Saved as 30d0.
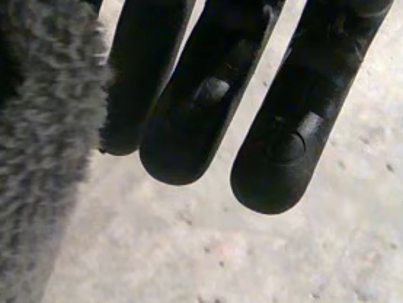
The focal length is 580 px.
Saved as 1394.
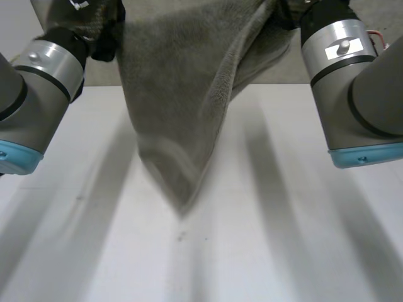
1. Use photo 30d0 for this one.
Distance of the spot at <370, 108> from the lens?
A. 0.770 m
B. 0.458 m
A
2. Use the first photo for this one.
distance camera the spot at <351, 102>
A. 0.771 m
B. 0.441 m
A
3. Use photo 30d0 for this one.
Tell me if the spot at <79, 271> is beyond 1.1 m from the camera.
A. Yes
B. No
B
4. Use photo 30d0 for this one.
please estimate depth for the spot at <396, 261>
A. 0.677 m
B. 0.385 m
A
